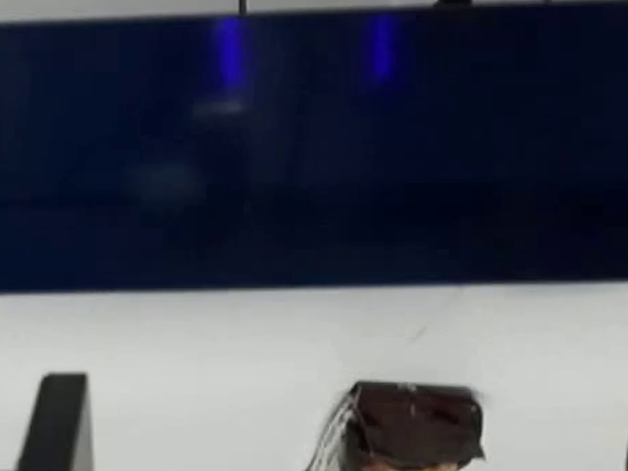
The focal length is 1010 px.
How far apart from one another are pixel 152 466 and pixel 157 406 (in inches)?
2.16

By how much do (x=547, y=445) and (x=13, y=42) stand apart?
7.55 inches

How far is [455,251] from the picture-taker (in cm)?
21.3

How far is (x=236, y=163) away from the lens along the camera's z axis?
22.0 centimetres

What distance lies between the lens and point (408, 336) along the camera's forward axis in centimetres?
23.1

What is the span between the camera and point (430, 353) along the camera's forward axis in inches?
9.44

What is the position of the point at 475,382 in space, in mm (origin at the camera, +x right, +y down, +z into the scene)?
(40, 37, 259)

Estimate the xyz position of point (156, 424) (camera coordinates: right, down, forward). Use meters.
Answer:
(-0.044, 0.053, 0.277)

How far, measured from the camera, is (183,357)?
0.236 metres

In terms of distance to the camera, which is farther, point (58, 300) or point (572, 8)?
point (572, 8)

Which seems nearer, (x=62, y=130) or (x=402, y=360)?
(x=62, y=130)

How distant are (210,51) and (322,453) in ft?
0.397

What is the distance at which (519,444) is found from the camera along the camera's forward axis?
0.304 m

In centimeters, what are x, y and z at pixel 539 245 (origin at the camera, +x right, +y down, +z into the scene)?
(4.5, 0.2, 21.5)

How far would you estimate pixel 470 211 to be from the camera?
0.715 ft

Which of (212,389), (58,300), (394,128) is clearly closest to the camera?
(58,300)

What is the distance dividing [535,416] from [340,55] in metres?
0.115

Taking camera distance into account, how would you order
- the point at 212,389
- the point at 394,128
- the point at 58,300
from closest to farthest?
the point at 58,300, the point at 394,128, the point at 212,389

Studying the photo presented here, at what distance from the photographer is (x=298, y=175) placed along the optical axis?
22.0 centimetres

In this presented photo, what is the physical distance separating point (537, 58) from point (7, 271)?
12.7 centimetres

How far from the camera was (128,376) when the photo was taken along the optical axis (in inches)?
9.65

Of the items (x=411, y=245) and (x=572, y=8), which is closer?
(x=411, y=245)

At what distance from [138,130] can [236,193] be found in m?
0.028
